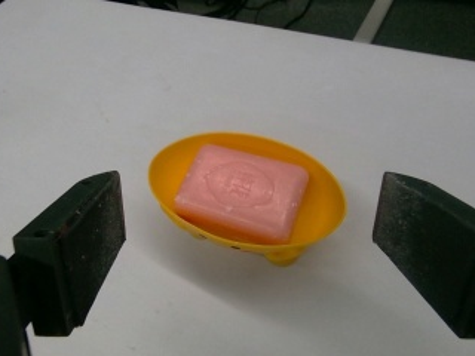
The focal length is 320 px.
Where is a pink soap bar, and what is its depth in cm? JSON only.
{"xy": [239, 196], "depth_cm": 19.7}
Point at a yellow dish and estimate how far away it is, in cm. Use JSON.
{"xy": [324, 203], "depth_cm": 19.8}
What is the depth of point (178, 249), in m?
0.243
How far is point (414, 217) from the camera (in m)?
0.082
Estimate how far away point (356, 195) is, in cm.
24.4
